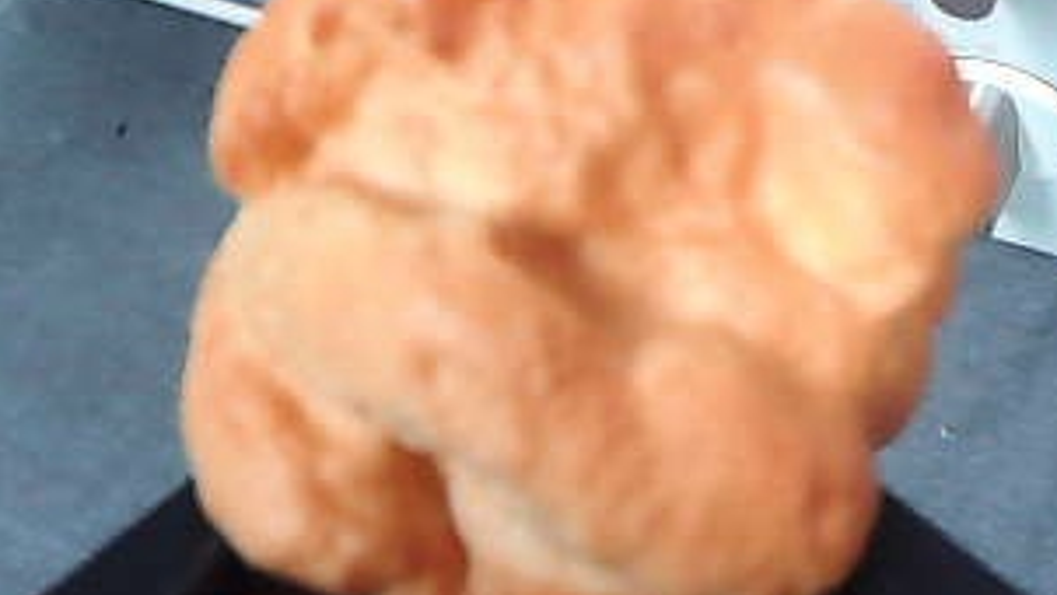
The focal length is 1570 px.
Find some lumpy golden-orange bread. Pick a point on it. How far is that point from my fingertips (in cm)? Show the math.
Where the fingertips would meet: pixel (534, 489), depth ≈ 12.3 cm
Lumpy golden-orange bread: pixel (582, 271), depth ≈ 9.3 cm
Ahead = object depth - fingertip depth = 9.3 - 12.3 = -3.0 cm
Right of the fingertips ≈ 0.3 cm
Down from the fingertips ≈ -2.0 cm
Straight-line distance = √(ahead² + right² + down²) = √((-3.0)² + 0.3² + (-2.0)²) = 3.6 cm
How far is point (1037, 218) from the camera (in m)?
0.332
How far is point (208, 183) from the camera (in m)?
0.449
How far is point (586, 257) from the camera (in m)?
0.093
